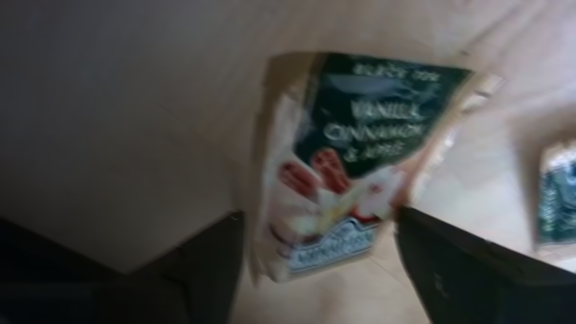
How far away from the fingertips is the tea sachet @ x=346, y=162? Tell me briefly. Straight-line range from the fingertips to the tea sachet @ x=346, y=162: 3.8cm.
